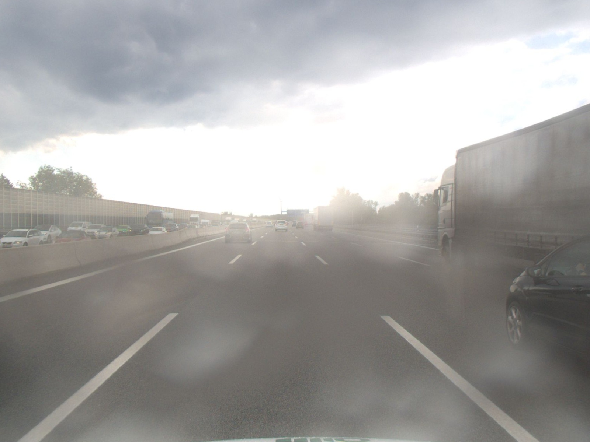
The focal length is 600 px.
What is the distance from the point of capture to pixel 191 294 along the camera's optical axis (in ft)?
42.7

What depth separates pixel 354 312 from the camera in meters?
10.5

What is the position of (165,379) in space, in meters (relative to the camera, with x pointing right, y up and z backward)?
(-1.31, -1.53, -6.02)

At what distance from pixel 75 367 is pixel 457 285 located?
10793mm

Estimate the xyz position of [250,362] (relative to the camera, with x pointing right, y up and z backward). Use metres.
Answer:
(-0.49, -1.49, -6.58)

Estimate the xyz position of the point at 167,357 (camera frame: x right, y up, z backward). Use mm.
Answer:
(-1499, -1525, -6992)

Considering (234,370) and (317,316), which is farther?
(317,316)

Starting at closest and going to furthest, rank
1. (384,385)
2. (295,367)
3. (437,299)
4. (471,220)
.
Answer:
(384,385) < (295,367) < (437,299) < (471,220)

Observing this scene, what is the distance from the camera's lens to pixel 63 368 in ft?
20.9

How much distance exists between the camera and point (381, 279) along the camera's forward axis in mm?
16352

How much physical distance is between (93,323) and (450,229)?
16801 millimetres

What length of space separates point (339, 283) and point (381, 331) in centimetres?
671

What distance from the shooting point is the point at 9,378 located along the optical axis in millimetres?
5908

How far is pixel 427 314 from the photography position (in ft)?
33.8

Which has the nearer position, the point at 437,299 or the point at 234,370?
the point at 234,370

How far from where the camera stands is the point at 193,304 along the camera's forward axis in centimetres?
1136

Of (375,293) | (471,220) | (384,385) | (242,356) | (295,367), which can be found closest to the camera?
(384,385)

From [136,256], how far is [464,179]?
1439 cm

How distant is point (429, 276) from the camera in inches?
693

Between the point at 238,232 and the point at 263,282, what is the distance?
2453 cm

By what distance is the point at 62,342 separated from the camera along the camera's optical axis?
7696mm

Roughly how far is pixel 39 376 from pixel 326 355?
3.17m

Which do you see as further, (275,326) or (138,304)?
(138,304)
